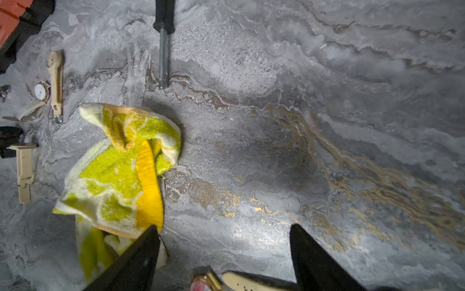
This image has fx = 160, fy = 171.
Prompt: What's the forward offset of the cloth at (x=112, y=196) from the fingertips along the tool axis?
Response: about 0.093 metres

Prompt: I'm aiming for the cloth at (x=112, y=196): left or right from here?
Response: left

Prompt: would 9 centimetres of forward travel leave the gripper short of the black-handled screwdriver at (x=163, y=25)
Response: yes

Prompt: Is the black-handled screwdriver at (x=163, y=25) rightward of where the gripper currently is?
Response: no

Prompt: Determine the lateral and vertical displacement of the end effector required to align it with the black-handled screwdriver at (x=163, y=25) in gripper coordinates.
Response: 0.073 metres to the left, 0.116 metres up

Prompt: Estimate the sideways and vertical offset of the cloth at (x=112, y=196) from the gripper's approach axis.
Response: 0.146 metres to the left, 0.063 metres down

